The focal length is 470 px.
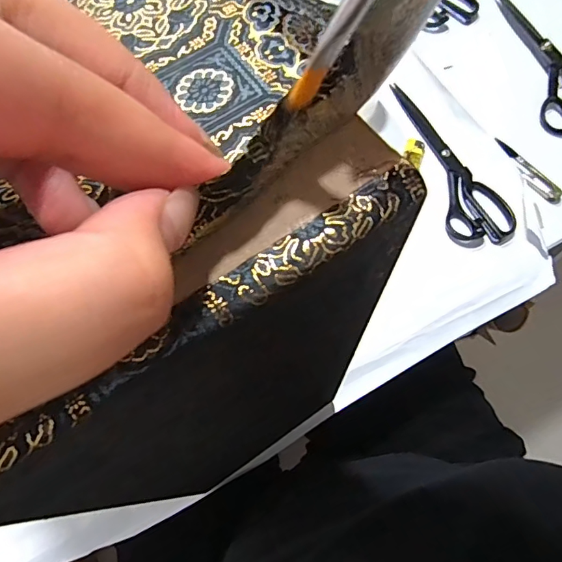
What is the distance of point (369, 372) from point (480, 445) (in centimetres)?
18.7

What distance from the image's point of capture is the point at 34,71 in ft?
0.229

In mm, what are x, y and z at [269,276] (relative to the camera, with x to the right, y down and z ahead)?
(-3, -1, 113)

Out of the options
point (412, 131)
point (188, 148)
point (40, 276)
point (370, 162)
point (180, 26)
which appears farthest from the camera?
point (412, 131)

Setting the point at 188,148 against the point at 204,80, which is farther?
the point at 204,80

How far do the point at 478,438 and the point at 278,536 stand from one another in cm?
30.5

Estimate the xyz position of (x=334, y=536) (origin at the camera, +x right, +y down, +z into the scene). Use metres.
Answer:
(0.032, 0.151, 0.276)

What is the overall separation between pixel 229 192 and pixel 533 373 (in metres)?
1.301

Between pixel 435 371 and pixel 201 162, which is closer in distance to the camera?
pixel 201 162

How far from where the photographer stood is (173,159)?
9.4cm

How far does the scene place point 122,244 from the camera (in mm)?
73

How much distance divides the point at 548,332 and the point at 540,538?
1.144m

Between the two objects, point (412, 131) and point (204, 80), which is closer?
point (204, 80)

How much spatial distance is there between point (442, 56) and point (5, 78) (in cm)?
65.8

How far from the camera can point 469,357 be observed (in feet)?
4.085

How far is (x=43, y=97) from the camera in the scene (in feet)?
0.234

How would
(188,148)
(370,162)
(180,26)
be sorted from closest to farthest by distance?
(188,148) → (370,162) → (180,26)

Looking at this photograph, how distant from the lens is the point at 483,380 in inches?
48.15

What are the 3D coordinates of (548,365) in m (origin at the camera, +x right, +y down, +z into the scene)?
(0.684, 0.215, 1.196)

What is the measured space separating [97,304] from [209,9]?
12.3 cm

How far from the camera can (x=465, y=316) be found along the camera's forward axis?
0.484 metres

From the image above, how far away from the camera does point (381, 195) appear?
12.1 cm

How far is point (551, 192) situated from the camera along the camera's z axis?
1.726 feet
